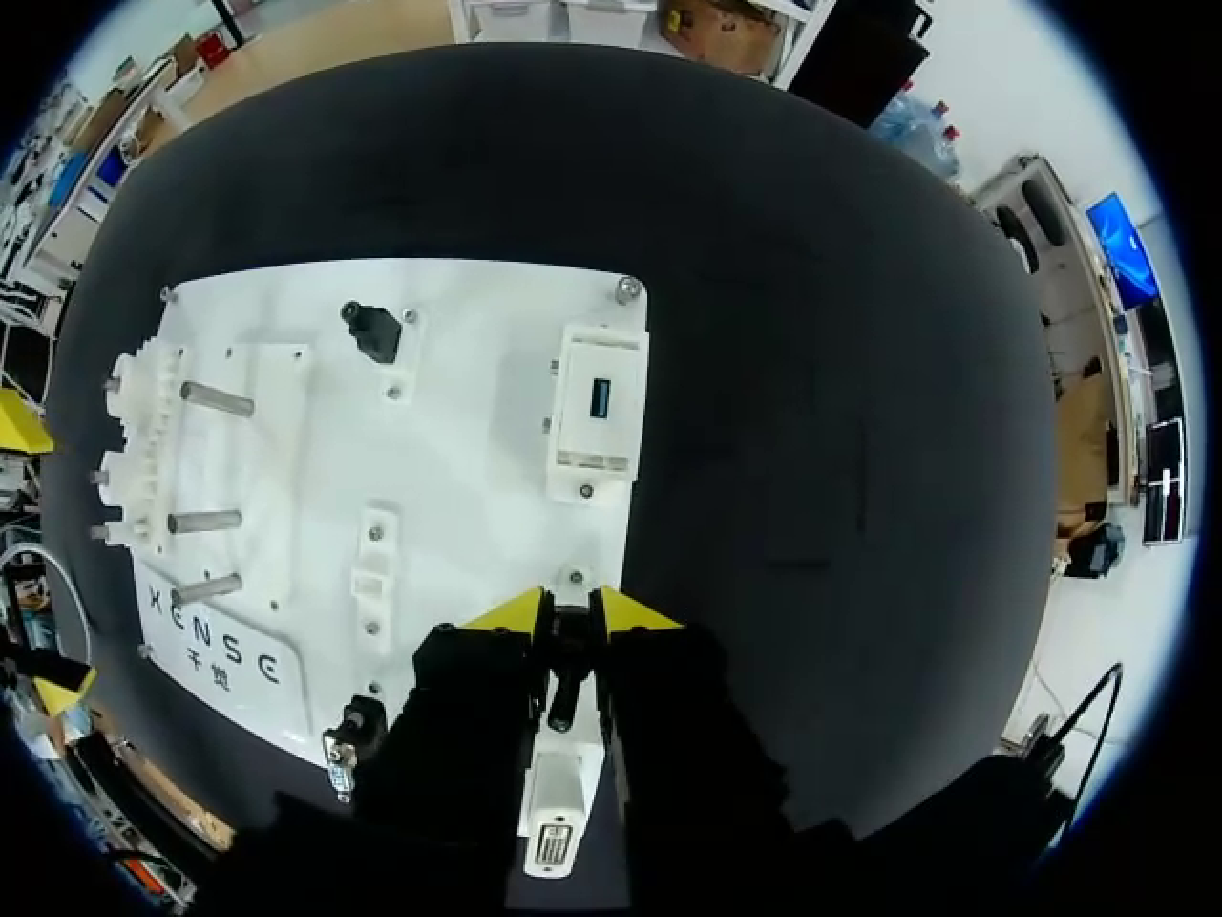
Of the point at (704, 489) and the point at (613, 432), the point at (704, 489) is lower.
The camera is 150mm above the table.
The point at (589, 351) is 25mm above the table.
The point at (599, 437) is 26mm above the table.
